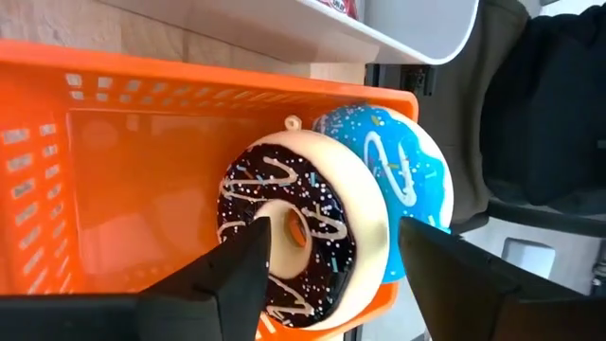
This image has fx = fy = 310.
Quick one: lateral offset from the jaws to the chocolate-iced donut seen at x=322, y=198? Should be 0.4 cm to the left.
The blue-iced donut seen at x=407, y=170: lateral and vertical shift needed to align the TCP? Shift 2.8 cm to the right and 1.8 cm up.
How far across, left or right, is the basket seen at x=142, y=162 from the jaws? My estimate is 8.1 cm to the left.
Along the approach direction, how far is the basket seen at x=142, y=162 past the fingertips? Approximately 2.9 cm.
In this picture, how far from the camera is the chocolate-iced donut seen at x=322, y=198? The chocolate-iced donut seen at x=322, y=198 sits about 10.4 cm away.
Self-check: in my camera frame, up or down to aim at the chocolate-iced donut seen at x=322, y=198? Up, in the image.
